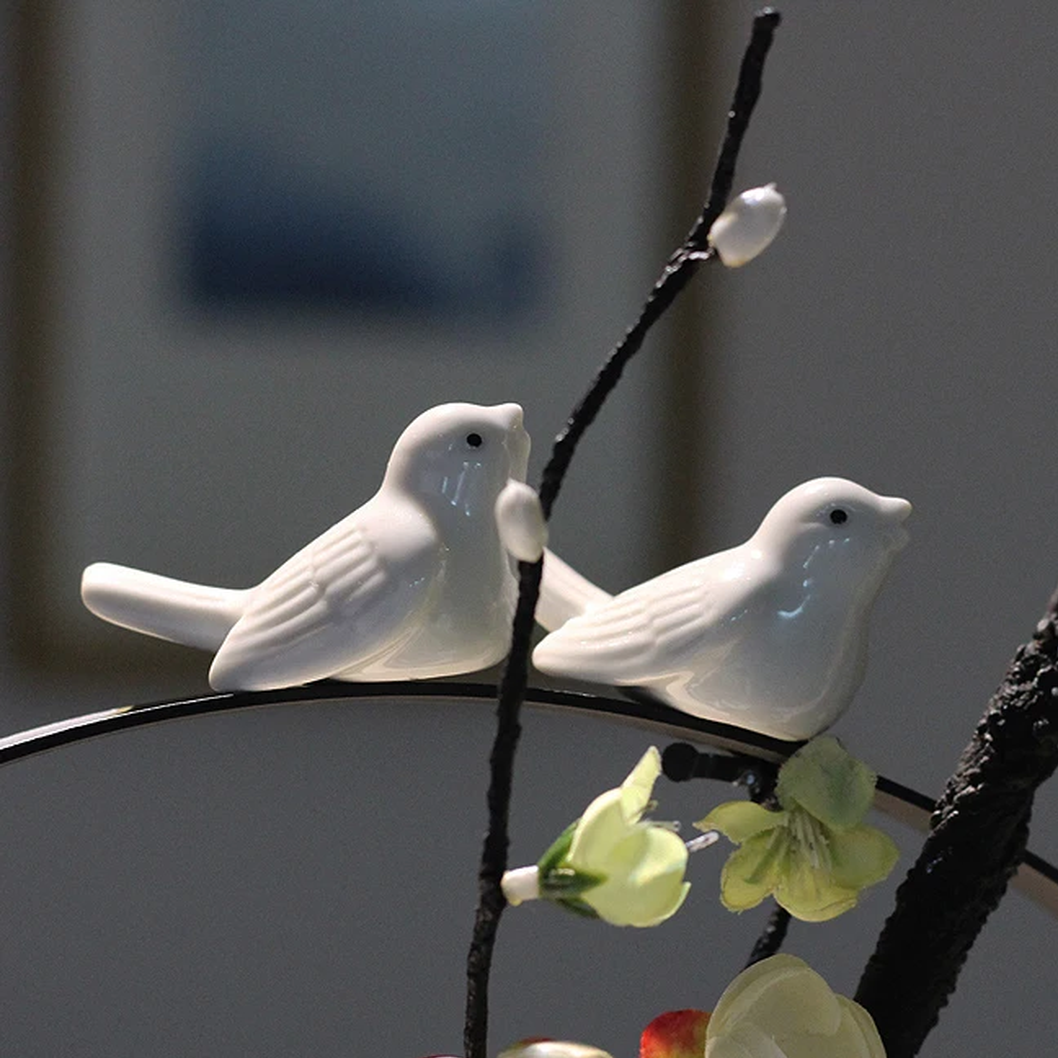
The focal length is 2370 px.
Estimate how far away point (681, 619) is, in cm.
40.2
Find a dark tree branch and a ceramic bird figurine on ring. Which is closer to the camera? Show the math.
Dark tree branch: pixel (529, 573), depth ≈ 33.8 cm
Ceramic bird figurine on ring: pixel (363, 573), depth ≈ 40.0 cm
Compare the depths: 33.8 < 40.0
Closer to the camera: dark tree branch
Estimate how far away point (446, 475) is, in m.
0.410
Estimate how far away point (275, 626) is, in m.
0.399
